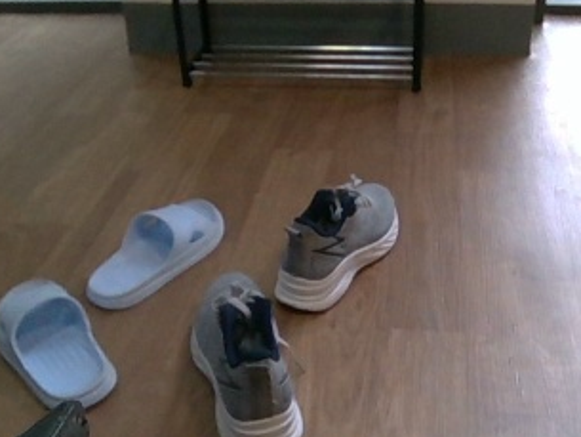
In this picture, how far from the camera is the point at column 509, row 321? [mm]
887 mm
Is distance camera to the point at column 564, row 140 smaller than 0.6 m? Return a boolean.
false
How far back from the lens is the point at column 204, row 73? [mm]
1705 mm
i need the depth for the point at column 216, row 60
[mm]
1768 mm
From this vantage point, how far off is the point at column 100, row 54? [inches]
73.0 in
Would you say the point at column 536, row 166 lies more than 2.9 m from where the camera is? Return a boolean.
false
